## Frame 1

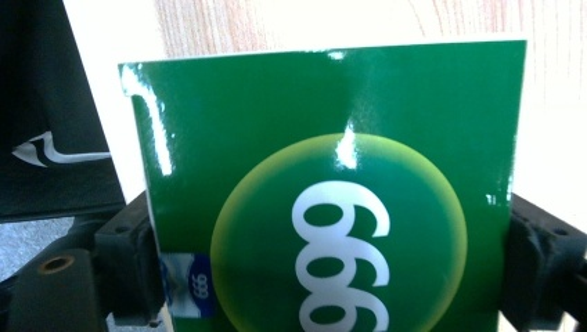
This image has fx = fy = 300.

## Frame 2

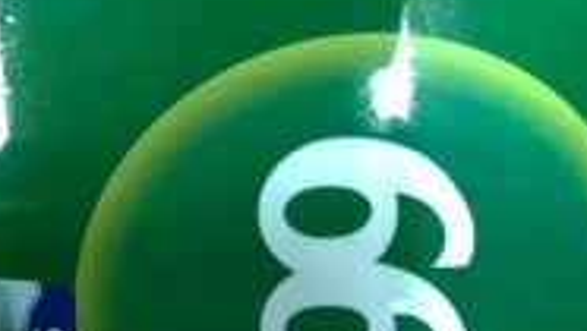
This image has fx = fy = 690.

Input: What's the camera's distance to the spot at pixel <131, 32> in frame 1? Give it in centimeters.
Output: 12.0
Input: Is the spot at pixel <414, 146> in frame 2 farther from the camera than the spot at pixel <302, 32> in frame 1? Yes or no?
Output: no
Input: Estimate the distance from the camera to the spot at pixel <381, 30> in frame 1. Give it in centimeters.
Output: 12.6
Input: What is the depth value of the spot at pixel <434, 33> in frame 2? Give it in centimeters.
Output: 6.3
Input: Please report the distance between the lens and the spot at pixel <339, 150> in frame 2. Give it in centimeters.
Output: 6.6
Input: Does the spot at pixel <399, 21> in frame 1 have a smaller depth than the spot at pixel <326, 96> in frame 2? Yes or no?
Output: no
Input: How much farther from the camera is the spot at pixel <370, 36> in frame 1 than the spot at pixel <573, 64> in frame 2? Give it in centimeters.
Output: 6.2
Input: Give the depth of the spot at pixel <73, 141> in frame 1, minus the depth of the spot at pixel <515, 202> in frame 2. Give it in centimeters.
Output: 16.7
